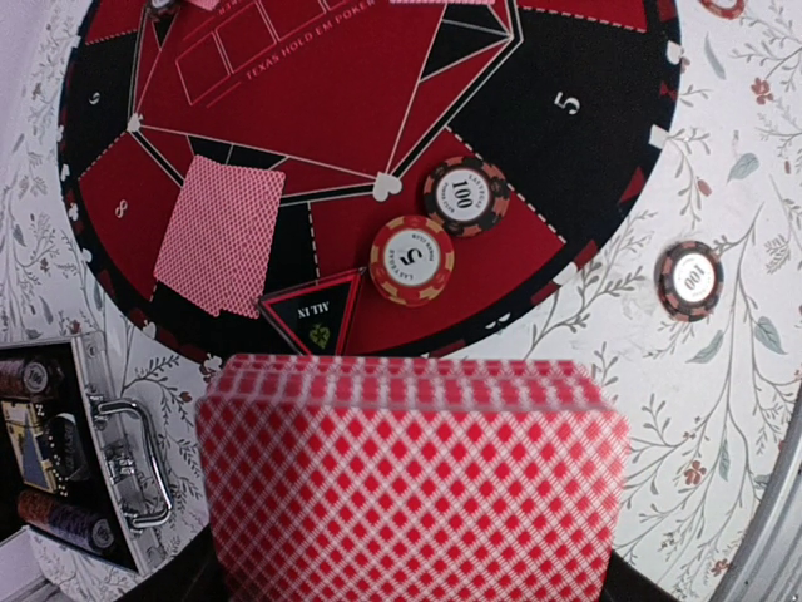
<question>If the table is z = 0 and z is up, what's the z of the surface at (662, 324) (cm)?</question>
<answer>0.0 cm</answer>
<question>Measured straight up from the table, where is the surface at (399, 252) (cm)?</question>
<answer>2.6 cm</answer>
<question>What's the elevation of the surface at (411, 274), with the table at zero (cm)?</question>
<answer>2.6 cm</answer>
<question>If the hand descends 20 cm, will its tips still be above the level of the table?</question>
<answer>no</answer>
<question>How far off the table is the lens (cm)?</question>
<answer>22.4 cm</answer>
